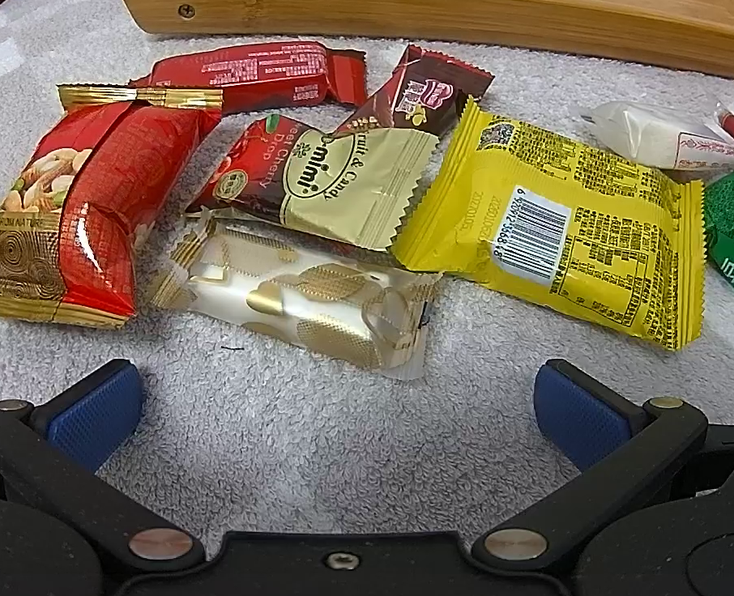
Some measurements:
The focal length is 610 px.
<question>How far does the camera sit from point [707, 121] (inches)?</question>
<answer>Around 9.1 in.</answer>
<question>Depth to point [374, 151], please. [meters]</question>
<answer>I'd estimate 0.165 m.</answer>
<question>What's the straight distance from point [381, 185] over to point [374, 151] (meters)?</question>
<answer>I'd say 0.013 m.</answer>
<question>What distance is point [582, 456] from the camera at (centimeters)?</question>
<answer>It's roughly 12.0 cm from the lens.</answer>
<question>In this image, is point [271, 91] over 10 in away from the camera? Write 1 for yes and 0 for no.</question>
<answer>0</answer>
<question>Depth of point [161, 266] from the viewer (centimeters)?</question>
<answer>About 17.1 cm from the camera.</answer>
